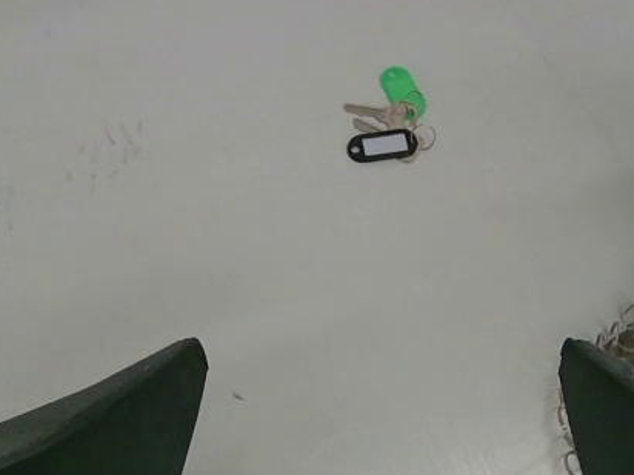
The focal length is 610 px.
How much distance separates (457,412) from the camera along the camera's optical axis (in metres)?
0.330

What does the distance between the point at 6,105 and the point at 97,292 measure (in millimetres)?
168

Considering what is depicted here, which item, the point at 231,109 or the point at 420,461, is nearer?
the point at 420,461

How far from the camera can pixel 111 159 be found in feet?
1.399

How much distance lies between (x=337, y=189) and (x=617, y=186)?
194 mm

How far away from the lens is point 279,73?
45.9 cm

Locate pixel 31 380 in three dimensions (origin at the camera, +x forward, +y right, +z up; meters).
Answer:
(0.353, -0.160, -0.081)

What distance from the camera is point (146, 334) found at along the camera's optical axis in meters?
0.363

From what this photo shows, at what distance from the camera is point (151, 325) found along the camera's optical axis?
36.6 cm

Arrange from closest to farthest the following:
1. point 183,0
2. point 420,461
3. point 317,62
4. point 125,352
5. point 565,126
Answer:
point 420,461, point 125,352, point 565,126, point 317,62, point 183,0

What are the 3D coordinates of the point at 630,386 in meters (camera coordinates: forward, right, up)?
(0.103, 0.057, -0.027)

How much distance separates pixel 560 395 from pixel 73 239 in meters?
0.311

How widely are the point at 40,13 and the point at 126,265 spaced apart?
23.7cm

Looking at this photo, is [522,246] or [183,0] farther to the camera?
[183,0]

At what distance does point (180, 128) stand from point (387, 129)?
0.469ft

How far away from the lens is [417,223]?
392mm

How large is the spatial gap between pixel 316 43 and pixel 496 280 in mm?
231

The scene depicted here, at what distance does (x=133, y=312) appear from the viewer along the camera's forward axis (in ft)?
1.215

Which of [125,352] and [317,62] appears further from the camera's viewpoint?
[317,62]

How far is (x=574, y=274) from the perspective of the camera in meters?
0.369

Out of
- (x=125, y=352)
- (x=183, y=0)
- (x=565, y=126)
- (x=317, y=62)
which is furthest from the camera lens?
(x=183, y=0)

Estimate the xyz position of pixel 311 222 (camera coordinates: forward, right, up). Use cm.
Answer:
(39.6, -0.3, 0.9)

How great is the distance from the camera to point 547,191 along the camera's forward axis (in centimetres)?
40.0
